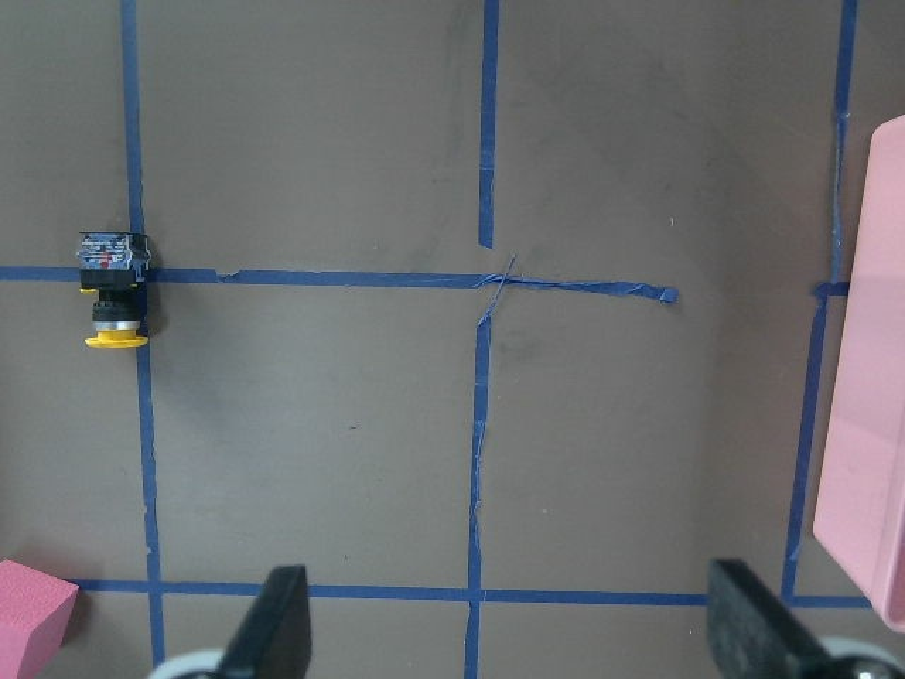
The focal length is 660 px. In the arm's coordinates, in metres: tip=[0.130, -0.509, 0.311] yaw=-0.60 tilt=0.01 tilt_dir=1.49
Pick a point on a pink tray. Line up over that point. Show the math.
Pink tray: pixel (859, 522)
Where the gripper would land: (478, 381)
Gap right in the picture: about 0.242 m
Gap up in the picture: about -0.089 m
Picture right, in the arm's axes = (cos(yaw), sin(yaw)) = (cos(-0.60), sin(-0.60)) = (0.825, -0.565)
Picture up, in the arm's axes = (-sin(yaw), cos(yaw)) = (0.565, 0.825)
Move = gap right * picture right + gap up * picture up = 0.242 * (0.825, -0.565) + (-0.089) * (0.565, 0.825) = (0.149, -0.210) m
Target = tip + move = (0.130, -0.509) + (0.149, -0.210) = (0.279, -0.719) m
Distance to move = sqrt(0.149^2 + (-0.210)^2) = 0.257 m
Lined up before moving (within 0.02 m)? 0.257 >= 0.02, so no
